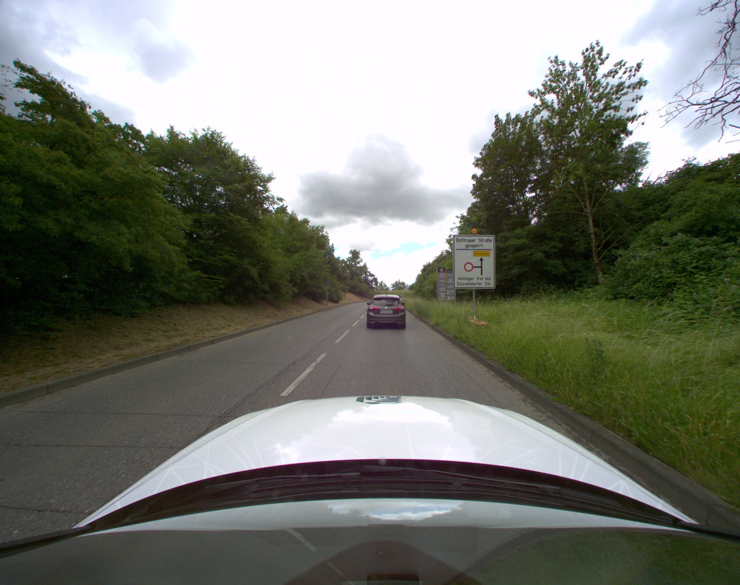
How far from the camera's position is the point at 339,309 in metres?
26.9

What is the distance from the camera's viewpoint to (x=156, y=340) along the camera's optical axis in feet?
26.6

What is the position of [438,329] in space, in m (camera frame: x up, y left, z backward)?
(-1.50, -2.50, -11.01)

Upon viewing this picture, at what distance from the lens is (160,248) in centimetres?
836

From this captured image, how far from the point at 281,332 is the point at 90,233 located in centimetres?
644

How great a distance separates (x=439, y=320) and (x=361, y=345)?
4963mm

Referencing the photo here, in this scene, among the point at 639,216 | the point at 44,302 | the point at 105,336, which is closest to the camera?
the point at 44,302

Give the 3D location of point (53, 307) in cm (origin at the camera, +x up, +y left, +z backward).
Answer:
(-39, 751, -645)

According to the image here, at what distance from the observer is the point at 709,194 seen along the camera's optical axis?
10.3 metres

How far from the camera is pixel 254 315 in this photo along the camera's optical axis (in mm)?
15255

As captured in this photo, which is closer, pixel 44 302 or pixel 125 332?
pixel 44 302

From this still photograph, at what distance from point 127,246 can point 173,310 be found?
241 inches

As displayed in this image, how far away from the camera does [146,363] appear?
235 inches

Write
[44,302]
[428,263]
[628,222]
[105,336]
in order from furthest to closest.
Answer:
[428,263]
[628,222]
[105,336]
[44,302]

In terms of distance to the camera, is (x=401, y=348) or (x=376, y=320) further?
(x=376, y=320)

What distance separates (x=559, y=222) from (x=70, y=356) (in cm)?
2413

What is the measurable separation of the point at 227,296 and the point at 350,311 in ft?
36.4

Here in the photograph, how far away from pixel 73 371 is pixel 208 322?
22.3 feet

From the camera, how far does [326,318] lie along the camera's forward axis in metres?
17.1

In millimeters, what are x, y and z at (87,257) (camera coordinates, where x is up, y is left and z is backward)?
(826, 7235, -6959)

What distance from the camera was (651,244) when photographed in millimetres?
11657

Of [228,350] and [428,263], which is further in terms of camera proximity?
[428,263]

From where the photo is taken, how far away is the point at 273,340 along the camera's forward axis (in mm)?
9042
